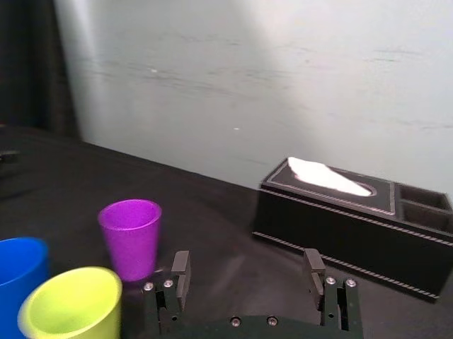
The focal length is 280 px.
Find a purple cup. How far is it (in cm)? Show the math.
Location: (129, 222)
Edges: (125, 201), (149, 274)
Span in the image = sqrt((149 - 125)^2 + (274 - 201)^2) = 77 px
Physical span: about 9.5 cm
Depth = focal length * physical span / span in the image = 280 * 9.5 / 77 = 34.5 cm
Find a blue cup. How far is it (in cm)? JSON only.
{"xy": [21, 277], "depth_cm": 22.1}
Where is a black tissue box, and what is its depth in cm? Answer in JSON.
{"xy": [391, 236], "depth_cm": 32.4}
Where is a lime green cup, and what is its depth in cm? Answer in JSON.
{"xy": [76, 304], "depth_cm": 23.4}
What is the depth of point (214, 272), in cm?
35.2
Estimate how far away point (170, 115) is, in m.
0.927
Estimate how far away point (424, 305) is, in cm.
32.6
